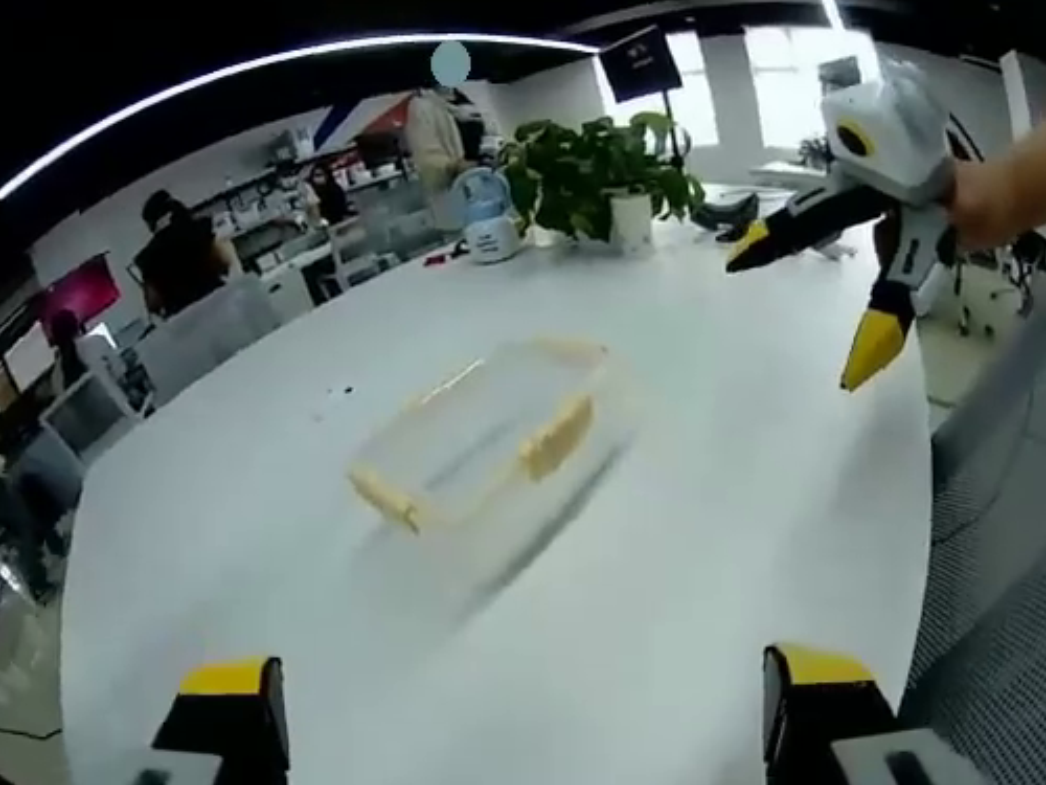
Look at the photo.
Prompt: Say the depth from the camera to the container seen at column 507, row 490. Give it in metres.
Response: 0.231

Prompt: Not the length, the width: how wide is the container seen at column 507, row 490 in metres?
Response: 0.131

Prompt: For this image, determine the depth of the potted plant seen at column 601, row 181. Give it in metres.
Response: 0.646

